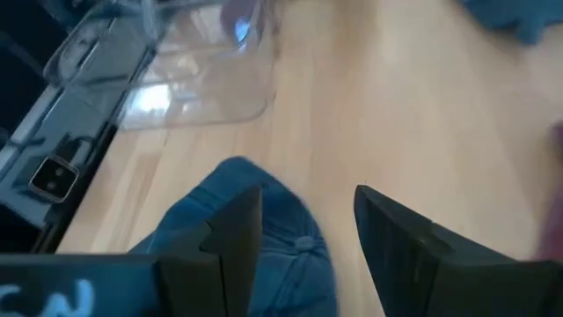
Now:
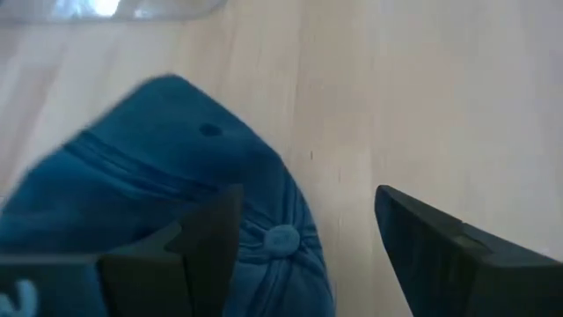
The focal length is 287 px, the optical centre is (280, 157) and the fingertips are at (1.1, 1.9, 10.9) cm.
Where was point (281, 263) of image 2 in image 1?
[305, 254]
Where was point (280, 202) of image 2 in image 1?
[302, 225]
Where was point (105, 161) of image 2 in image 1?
[209, 202]
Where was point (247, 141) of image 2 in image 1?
[282, 191]
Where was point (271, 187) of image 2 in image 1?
[297, 218]
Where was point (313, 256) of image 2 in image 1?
[322, 251]
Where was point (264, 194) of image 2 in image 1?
[294, 222]
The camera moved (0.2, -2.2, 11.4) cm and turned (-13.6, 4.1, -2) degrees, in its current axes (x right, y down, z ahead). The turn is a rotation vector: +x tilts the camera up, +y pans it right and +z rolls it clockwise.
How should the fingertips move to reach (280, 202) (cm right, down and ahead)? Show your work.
Match in image 1: (302, 225)
Lens distortion: small
Corrected for the turn = (302, 225) rotated by (13.6, -4.1, 2) degrees = (280, 156)
Parallax in y = 156 - 202 = -46 px
Pixels from centre = 156 - 157 = -1 px
Depth = (focal length * move down - pixels from centre * move ahead) / parallax = (287 * (-2.2) - (-1) * 11.4) / (-46) = (-631.4 - (-11.4)) / (-46) = -620 / (-46) = 13.5 cm
Right of the camera = (x - centre x) * depth / focal length = (280 - 280) * 13.5 / 287 = 0.0 cm
Down from the camera = (y - centre y) * depth / focal length = (202 - 157) * 13.5 / 287 = 2.1 cm
From the fingertips = (right, down, depth) - fingertips = (0.0, 2.1, 13.5) - (1.1, 1.9, 10.9) = (-1.1, 0.2, 2.6) cm
Between the fingers? no
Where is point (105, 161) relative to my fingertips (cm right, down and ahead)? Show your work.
Match in image 1: (209, 202)
Lens distortion: small
Corrected for the turn = (209, 202) rotated by (13.6, -4.1, 2) degrees = (187, 131)
Parallax in x = 187 - 105 = 82 px
Pixels from centre = 187 - 280 = -93 px
Depth = (focal length * move right - pixels from centre * move ahead) / parallax = (287 * 0.2 - (-93) * 11.4) / 82 = (57.4 - (-1060.2)) / 82 = 1117.6 / 82 = 13.6 cm
Right of the camera = (x - centre x) * depth / focal length = (105 - 280) * 13.6 / 287 = -8.3 cm
Down from the camera = (y - centre y) * depth / focal length = (161 - 157) * 13.6 / 287 = 0.2 cm
From the fingertips = (right, down, depth) - fingertips = (-8.3, 0.2, 13.6) - (1.1, 1.9, 10.9) = (-9.4, -1.7, 2.7) cm
Between the fingers? no
